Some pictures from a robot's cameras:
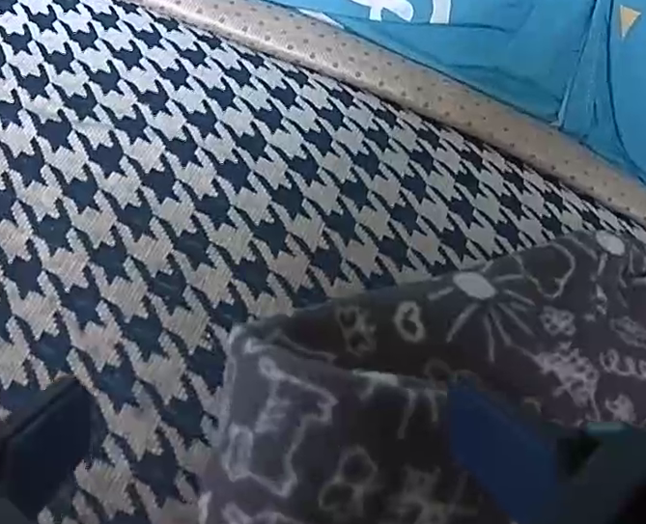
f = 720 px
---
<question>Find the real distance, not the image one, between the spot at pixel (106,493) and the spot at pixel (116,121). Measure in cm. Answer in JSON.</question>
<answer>{"value_cm": 15.9}</answer>
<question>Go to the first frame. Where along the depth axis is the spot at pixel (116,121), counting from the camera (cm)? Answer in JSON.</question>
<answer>{"value_cm": 29.2}</answer>
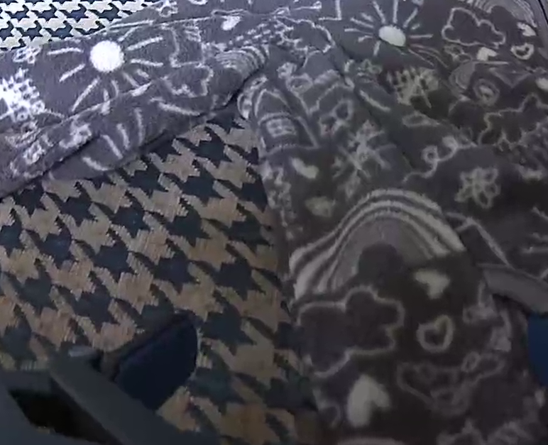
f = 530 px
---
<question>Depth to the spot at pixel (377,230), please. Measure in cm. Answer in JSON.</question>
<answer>{"value_cm": 17.7}</answer>
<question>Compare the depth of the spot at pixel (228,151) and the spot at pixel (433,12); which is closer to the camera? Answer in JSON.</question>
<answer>{"value": "spot at pixel (228,151)"}</answer>
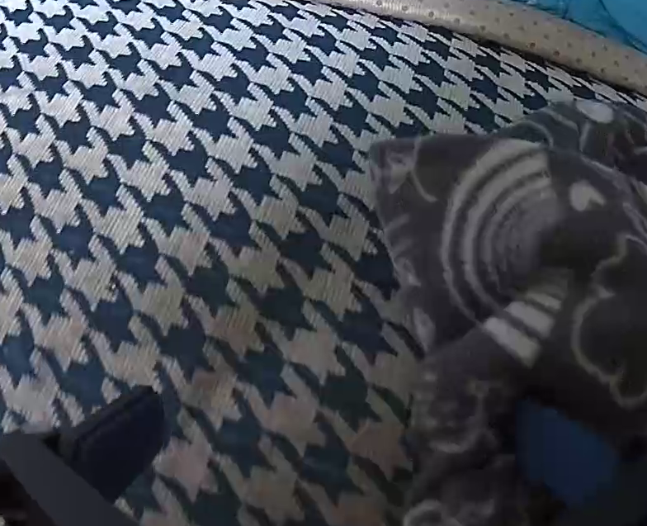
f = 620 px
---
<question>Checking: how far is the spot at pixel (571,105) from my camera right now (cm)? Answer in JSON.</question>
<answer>{"value_cm": 21.3}</answer>
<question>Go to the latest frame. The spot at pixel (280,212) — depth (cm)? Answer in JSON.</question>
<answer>{"value_cm": 20.4}</answer>
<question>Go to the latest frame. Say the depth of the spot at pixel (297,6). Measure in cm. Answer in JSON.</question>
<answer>{"value_cm": 27.8}</answer>
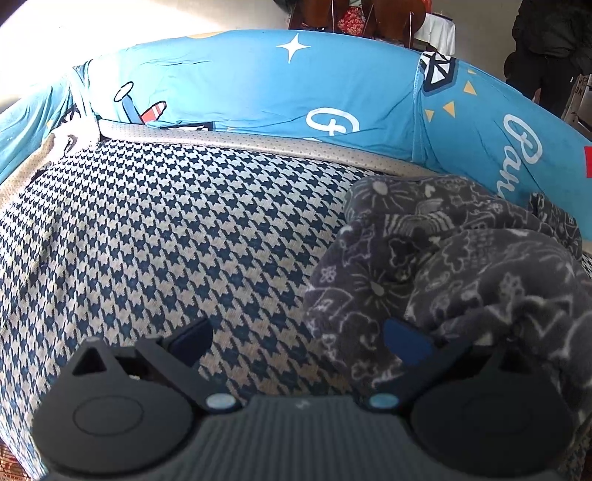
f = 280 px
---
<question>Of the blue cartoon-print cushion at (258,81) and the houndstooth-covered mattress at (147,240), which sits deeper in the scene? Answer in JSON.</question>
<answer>{"value": "blue cartoon-print cushion"}</answer>
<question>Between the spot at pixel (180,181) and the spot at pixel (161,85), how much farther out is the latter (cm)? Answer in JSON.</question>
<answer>{"value_cm": 4.9}</answer>
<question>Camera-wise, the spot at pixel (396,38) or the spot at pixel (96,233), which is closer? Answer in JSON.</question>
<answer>{"value": "spot at pixel (96,233)"}</answer>
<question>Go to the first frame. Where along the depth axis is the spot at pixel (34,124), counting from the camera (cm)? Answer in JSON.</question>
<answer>{"value_cm": 27.4}</answer>
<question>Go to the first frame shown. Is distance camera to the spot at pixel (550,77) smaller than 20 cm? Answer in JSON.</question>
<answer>{"value": false}</answer>
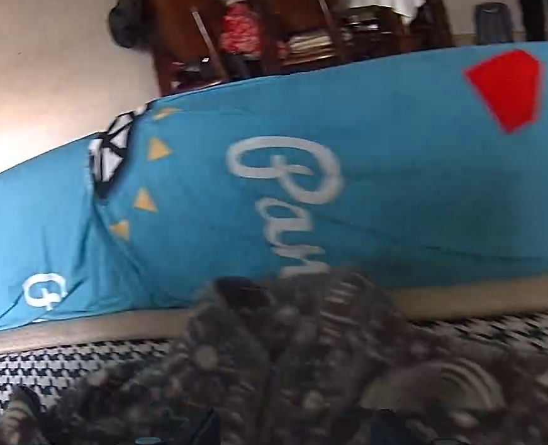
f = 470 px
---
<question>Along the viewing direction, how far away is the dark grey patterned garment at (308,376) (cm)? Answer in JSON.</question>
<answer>{"value_cm": 26.1}</answer>
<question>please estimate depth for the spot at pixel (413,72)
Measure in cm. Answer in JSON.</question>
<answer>{"value_cm": 29.9}</answer>
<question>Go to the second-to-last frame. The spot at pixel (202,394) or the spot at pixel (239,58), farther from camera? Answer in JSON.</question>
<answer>{"value": "spot at pixel (239,58)"}</answer>
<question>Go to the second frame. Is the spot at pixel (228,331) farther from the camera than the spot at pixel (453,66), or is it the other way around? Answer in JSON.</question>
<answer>{"value": "spot at pixel (453,66)"}</answer>
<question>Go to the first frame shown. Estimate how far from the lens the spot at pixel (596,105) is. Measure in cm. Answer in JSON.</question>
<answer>{"value_cm": 37.8}</answer>
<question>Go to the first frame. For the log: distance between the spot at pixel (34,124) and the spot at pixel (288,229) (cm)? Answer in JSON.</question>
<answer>{"value_cm": 11.3}</answer>
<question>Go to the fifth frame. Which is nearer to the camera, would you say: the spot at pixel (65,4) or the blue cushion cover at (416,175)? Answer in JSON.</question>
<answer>{"value": "blue cushion cover at (416,175)"}</answer>
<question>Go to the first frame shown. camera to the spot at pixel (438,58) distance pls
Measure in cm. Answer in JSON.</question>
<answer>{"value_cm": 37.8}</answer>
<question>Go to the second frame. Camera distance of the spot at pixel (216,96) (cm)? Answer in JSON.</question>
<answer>{"value_cm": 23.1}</answer>
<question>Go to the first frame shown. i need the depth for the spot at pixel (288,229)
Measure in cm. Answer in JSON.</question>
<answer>{"value_cm": 28.8}</answer>
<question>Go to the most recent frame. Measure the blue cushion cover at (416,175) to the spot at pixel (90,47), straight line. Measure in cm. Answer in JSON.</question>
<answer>{"value_cm": 158.2}</answer>
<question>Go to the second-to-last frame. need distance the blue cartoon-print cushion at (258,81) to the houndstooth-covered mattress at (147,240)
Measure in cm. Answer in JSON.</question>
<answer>{"value_cm": 26.7}</answer>
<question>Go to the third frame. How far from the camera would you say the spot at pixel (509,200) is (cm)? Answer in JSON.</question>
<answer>{"value_cm": 14.2}</answer>
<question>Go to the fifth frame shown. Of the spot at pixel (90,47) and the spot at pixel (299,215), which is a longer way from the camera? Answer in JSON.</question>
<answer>{"value": "spot at pixel (90,47)"}</answer>
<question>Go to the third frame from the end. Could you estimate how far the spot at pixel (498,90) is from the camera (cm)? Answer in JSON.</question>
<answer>{"value_cm": 25.4}</answer>
